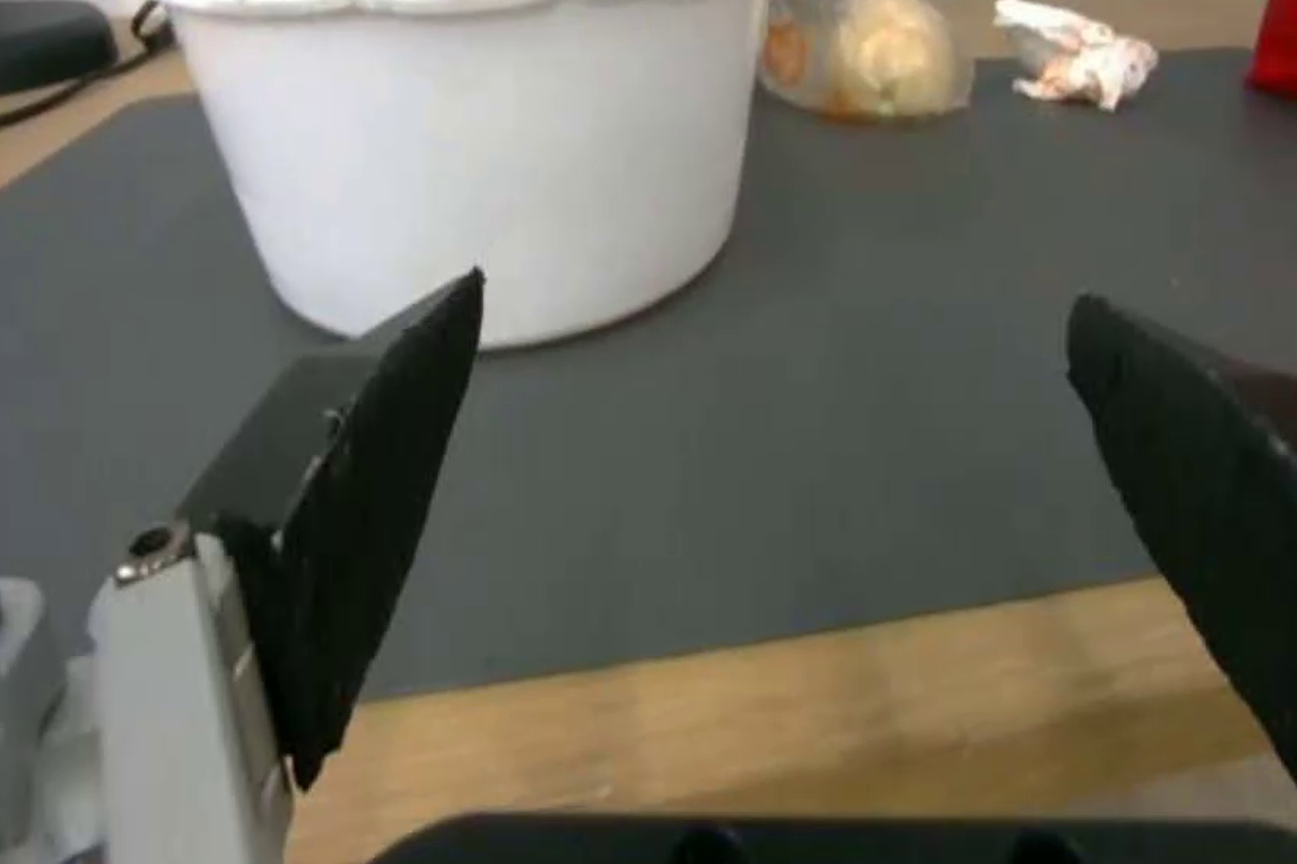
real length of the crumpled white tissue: 8 centimeters
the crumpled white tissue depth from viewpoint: 48 centimeters
